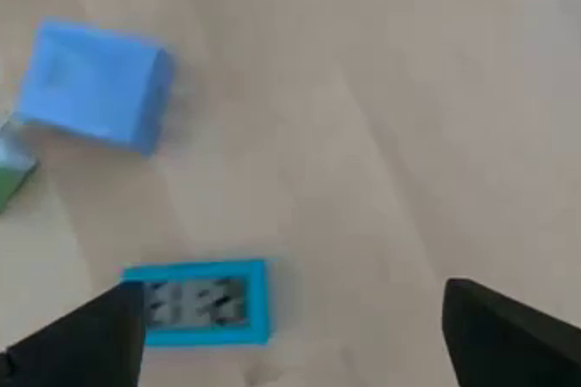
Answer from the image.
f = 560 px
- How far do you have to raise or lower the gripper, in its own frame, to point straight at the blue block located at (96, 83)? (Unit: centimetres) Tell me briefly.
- It's 2.4 centimetres up.
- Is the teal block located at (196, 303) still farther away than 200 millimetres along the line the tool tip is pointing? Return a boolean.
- false
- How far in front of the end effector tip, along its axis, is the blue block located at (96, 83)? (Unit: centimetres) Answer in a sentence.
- Along where the gripper points, the separation between its tips and the blue block located at (96, 83) is 14.2 centimetres.
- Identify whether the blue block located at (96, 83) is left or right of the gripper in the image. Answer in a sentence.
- To grasp the blue block located at (96, 83), the jaws have to slide left.
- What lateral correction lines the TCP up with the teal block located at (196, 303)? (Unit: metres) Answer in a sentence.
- In the left-right direction, the teal block located at (196, 303) is displaced from the claw by 0.033 metres left.
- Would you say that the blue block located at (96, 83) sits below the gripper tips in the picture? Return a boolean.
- False.
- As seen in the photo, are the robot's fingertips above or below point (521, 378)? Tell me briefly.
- In the photo, the robot's fingertips are above point (521, 378).
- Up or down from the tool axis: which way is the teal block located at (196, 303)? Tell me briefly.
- Move down.
